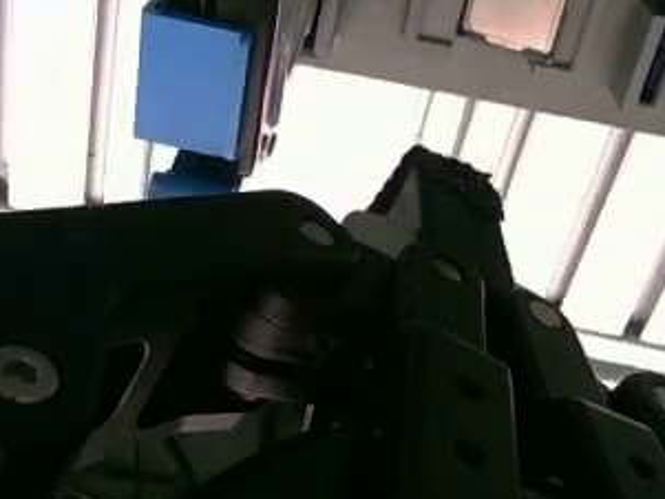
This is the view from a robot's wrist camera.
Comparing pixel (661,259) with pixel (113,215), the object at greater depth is pixel (661,259).
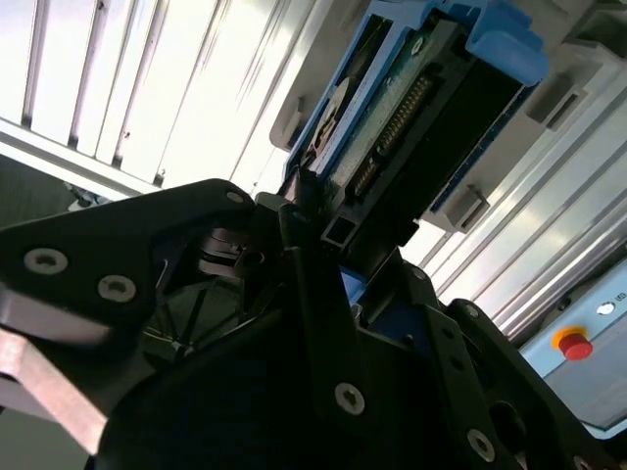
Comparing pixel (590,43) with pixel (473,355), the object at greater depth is pixel (590,43).
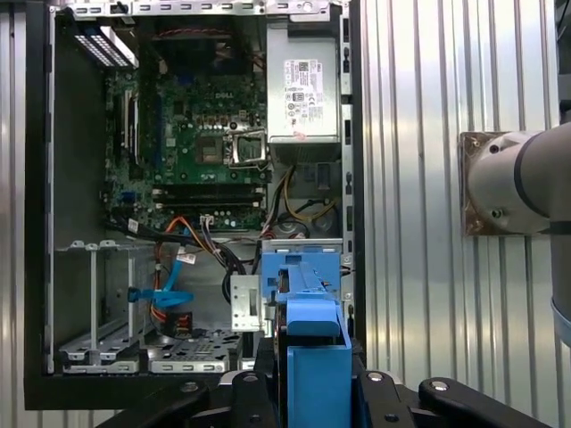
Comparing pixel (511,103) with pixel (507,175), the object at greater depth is pixel (511,103).
